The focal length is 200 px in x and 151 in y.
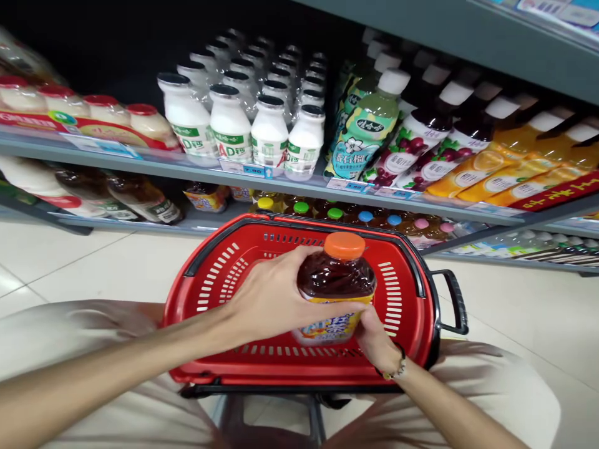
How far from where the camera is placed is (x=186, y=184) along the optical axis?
22.47 inches

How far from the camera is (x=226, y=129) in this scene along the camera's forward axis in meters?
0.267

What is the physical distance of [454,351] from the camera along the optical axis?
31.9cm

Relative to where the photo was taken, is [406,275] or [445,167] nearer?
[445,167]

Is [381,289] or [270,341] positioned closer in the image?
[270,341]

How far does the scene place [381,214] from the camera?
1.979ft

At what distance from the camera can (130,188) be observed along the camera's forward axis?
0.490 m

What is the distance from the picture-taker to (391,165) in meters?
0.296

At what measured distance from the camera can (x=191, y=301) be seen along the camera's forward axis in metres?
0.391

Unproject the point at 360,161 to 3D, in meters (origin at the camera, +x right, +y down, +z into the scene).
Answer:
(0.094, -0.128, 0.292)

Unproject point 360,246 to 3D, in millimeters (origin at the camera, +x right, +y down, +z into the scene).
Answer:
(61, 29, 190)

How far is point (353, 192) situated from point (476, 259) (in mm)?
817

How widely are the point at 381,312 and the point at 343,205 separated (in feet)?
1.321

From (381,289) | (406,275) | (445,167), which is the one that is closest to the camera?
(445,167)

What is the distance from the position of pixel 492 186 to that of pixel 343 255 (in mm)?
360

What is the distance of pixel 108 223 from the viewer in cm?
65.1

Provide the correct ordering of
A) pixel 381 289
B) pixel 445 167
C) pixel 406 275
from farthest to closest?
1. pixel 381 289
2. pixel 406 275
3. pixel 445 167

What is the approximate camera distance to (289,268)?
0.202 meters

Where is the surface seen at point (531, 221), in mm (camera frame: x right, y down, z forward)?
(534, -9, 393)

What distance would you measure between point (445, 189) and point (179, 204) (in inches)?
27.48

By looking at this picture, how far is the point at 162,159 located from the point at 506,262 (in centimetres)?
133.0

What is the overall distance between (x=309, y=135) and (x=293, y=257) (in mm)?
209
